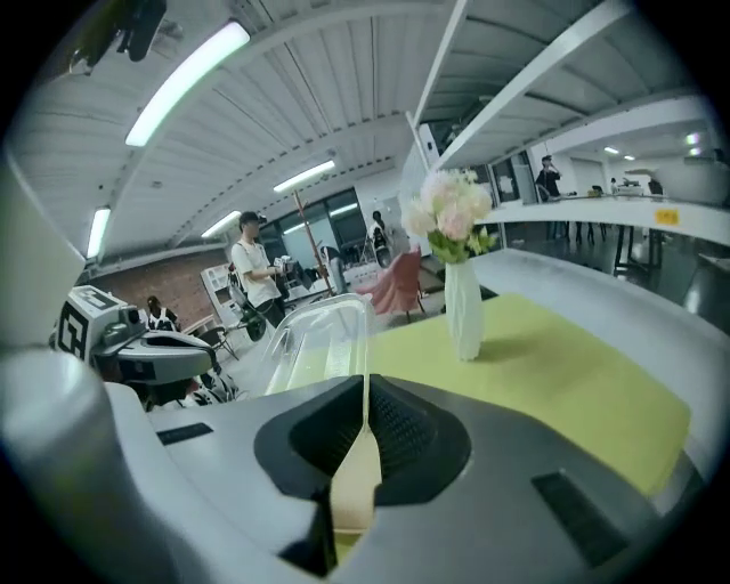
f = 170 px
pixel 491,363 further from lens than pixel 313,268
Write 1 for yes and 0 for no. 0
distance pixel 327,136 and pixel 398,322 About 309 cm
Depth to pixel 364,140, please. About 264 cm
